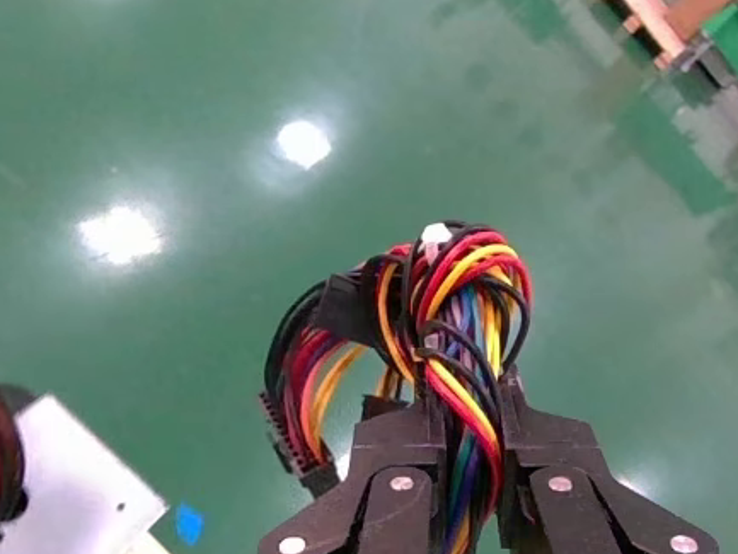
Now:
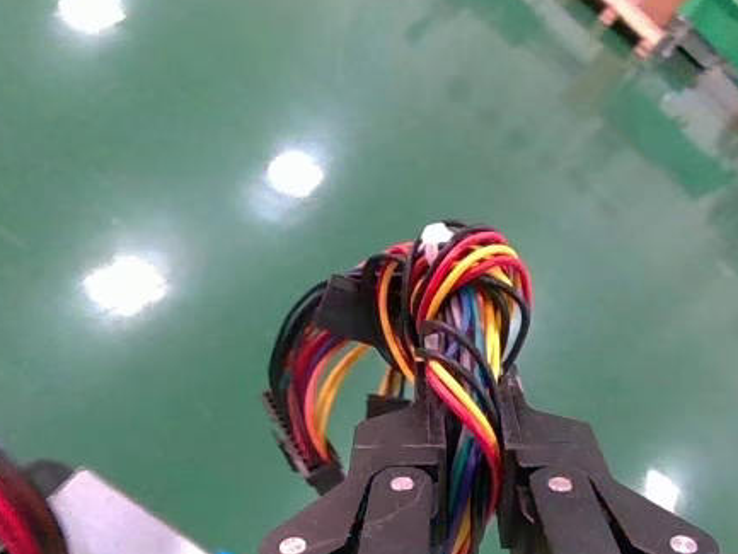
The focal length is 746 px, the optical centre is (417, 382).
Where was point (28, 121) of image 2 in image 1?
[38, 59]
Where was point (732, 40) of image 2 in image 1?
out of view
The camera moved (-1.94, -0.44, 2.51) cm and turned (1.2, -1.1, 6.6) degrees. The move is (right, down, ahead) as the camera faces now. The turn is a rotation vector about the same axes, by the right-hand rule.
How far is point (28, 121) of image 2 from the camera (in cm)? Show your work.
In image 1: (38, 59)
Lens distortion: small
Without the rotation = (38, 59) rotated by (-1.2, 1.1, -6.6) degrees = (26, 124)
Shift in y = 124 - 121 = 3 px, too small to triangulate
Depth ≈ 168.7 cm
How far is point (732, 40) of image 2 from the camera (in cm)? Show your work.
In image 1: out of view, so can't triangulate
Depth ≈ 434.0 cm
